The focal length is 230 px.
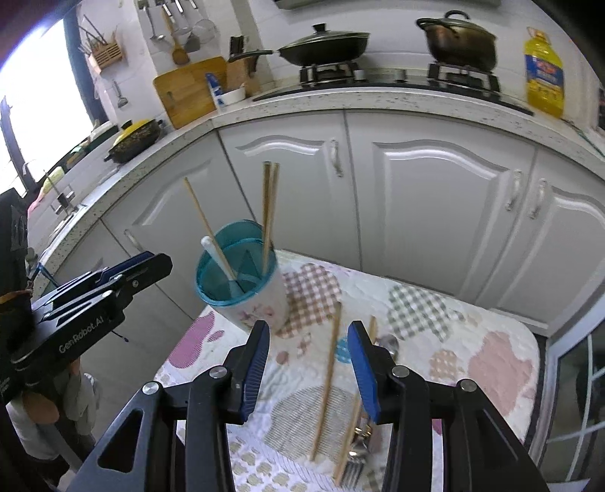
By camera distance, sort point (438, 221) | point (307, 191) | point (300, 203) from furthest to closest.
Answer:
point (300, 203), point (307, 191), point (438, 221)

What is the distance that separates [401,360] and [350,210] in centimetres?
48.4

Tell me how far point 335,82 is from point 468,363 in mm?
767

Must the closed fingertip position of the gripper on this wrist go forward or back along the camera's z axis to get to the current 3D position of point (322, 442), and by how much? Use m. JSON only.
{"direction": "forward", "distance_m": 0.102}

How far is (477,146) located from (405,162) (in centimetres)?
17.8

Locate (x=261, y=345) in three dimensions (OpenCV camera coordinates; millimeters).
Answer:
(-20, 35, 101)

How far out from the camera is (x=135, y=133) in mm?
606

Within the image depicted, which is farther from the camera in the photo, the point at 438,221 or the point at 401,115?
the point at 438,221

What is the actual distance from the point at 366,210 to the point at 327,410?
0.529 meters

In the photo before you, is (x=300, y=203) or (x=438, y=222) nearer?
(x=438, y=222)

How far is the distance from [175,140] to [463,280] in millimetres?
965

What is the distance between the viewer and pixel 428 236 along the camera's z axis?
0.578m

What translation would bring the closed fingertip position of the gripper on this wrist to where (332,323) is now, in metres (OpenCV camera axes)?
(0.040, 0.046, 0.216)

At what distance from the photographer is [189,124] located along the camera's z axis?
712 millimetres

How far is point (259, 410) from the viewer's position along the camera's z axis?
0.904ft

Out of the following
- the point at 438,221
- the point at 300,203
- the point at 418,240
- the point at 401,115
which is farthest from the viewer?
the point at 300,203

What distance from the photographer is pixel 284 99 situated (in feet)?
1.469

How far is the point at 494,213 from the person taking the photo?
409 mm

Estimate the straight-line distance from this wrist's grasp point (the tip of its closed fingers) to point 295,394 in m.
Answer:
0.205

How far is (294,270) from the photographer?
0.429 metres

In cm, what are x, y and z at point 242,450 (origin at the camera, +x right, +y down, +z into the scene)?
(-8.5, 24.6, 23.8)

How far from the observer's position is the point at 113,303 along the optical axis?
9.2 cm

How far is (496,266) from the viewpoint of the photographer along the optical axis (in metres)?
0.504

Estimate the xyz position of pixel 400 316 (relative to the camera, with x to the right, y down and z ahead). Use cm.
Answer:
(14.2, 7.1, 32.2)

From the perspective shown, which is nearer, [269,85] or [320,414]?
[320,414]

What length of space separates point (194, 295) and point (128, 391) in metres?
0.443

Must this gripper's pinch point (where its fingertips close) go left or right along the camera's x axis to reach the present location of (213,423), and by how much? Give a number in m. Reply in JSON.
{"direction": "left", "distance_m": 0.028}
